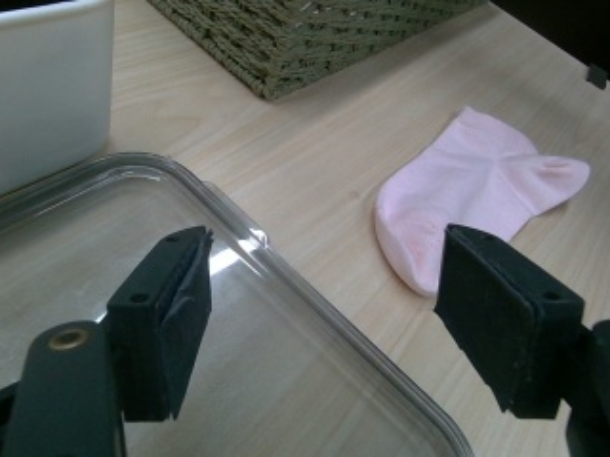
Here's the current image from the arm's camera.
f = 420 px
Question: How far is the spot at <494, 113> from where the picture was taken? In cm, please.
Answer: 33.1

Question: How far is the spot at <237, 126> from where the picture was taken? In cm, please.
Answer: 22.7

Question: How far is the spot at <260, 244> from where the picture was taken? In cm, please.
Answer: 18.7

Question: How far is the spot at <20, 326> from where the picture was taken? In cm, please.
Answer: 13.5

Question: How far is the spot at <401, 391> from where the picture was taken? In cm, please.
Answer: 16.8

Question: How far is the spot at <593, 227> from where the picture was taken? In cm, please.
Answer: 28.4

